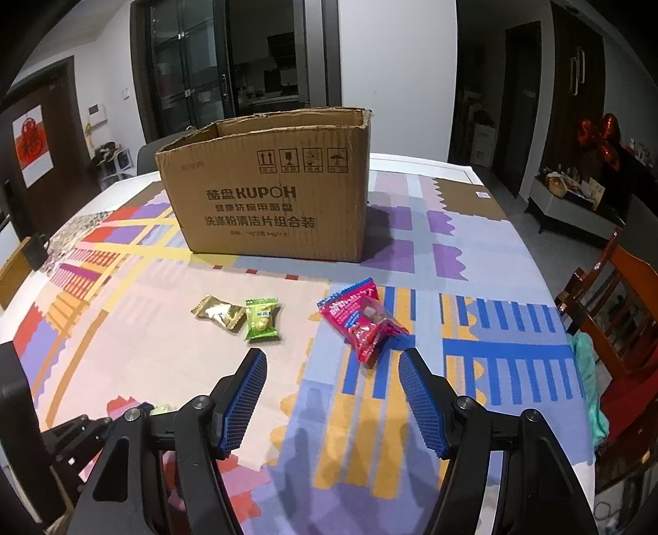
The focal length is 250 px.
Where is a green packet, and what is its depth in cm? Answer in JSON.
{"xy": [259, 309], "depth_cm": 22.8}
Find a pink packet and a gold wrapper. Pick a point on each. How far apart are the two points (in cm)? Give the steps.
Pink packet: pixel (355, 311), depth ≈ 20.5 cm
Gold wrapper: pixel (227, 315), depth ≈ 22.7 cm
Offset across the image ≈ 11.9 cm
Depth offset = 22.7 - 20.5 = 2.2 cm
Distance = √(offset across the image² + depth offset²) = √(11.9² + 2.2²) = 12.1 cm
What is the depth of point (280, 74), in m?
2.654
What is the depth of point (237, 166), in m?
0.210
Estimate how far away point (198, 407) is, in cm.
7.0
